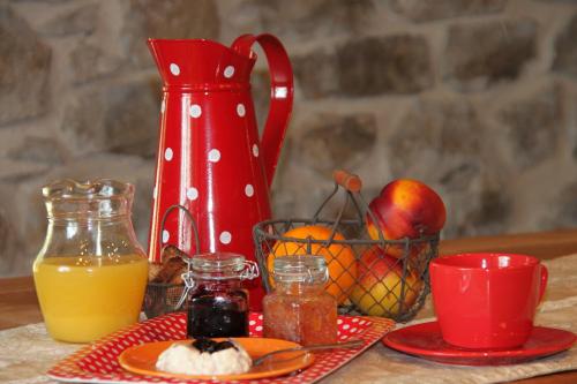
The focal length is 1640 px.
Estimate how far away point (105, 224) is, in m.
1.59
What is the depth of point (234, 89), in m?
1.75
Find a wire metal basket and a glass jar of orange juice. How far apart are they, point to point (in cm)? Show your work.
Wire metal basket: at (354, 256), depth ≈ 160.2 cm
Glass jar of orange juice: at (89, 261), depth ≈ 158.2 cm
Gap across the image ≈ 25.7 cm
Depth gap = 160.2 − 158.2 = 2.0 cm
Total distance = √(gap across the image² + depth gap²) = √(25.7² + 2.0²) = 25.8 cm
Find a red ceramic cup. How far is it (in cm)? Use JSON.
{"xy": [487, 298], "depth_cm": 142.7}
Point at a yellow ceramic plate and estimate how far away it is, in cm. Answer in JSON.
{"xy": [252, 345], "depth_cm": 142.6}
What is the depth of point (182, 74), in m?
1.73
